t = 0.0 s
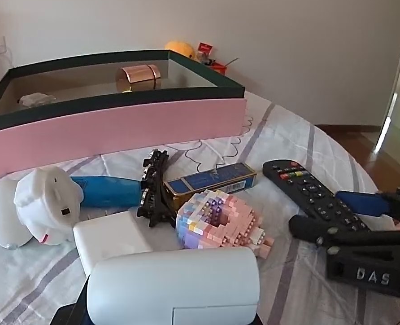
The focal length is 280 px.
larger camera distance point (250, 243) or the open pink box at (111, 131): the open pink box at (111, 131)
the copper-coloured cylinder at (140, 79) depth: 14.4 inches
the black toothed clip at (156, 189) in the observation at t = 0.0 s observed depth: 8.1 inches
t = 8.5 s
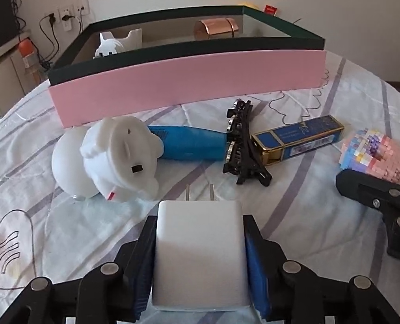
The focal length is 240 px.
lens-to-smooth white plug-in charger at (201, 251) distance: 3.8 inches
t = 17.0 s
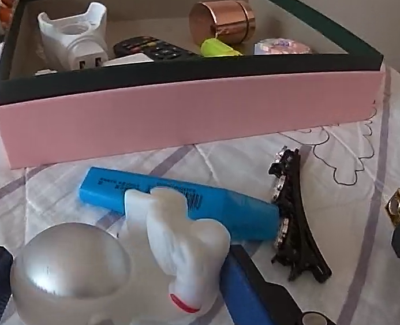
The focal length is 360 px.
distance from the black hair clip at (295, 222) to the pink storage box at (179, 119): 3.6 inches
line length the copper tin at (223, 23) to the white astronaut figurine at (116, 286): 11.2 inches
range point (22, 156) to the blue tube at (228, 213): 4.8 inches
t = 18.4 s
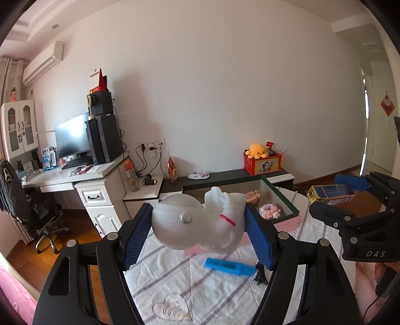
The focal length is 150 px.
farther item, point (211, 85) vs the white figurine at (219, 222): point (211, 85)
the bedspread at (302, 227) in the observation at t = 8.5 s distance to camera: 4.9 inches
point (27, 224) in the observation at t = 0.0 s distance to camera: 5.5 inches
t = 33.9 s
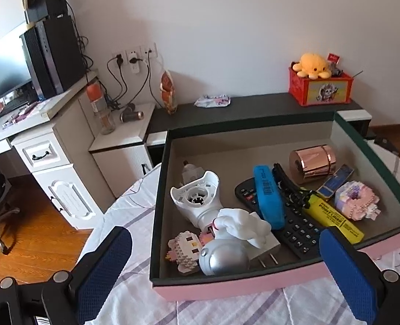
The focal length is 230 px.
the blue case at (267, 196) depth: 9.5 inches
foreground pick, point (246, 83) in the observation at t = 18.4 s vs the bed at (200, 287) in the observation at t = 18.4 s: the bed at (200, 287) in the observation at t = 18.4 s
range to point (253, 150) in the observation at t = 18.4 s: 50.5 inches
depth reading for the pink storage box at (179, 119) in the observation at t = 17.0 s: 8.5 inches
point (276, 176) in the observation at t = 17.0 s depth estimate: 8.5 inches
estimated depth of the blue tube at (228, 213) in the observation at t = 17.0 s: 6.8 inches
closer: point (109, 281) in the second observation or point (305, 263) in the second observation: point (109, 281) in the second observation
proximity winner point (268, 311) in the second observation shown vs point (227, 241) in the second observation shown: point (268, 311) in the second observation shown
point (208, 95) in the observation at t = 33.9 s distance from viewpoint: 50.3 inches
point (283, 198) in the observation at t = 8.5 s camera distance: 5.6 inches
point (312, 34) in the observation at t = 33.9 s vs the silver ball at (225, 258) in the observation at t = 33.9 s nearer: the silver ball at (225, 258) in the observation at t = 33.9 s
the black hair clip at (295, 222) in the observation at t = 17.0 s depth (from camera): 7.0 inches
